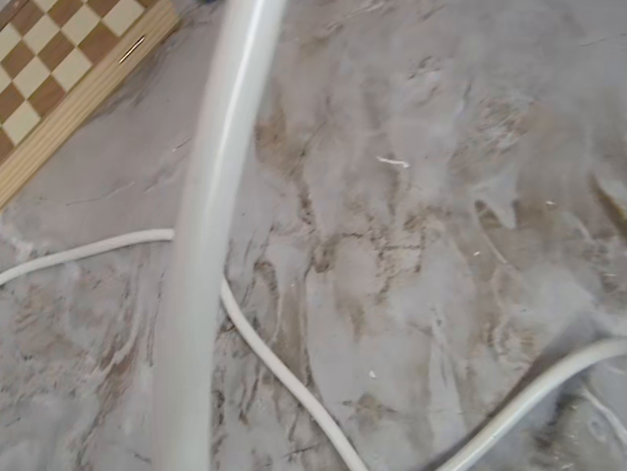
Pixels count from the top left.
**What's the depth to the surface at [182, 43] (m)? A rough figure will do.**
0.38 m

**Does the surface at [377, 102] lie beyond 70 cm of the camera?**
no

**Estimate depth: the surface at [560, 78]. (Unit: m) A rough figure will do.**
0.32 m

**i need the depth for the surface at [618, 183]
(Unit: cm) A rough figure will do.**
29 cm

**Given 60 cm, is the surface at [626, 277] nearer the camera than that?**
yes

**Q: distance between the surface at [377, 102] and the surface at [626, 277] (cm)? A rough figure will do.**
15 cm

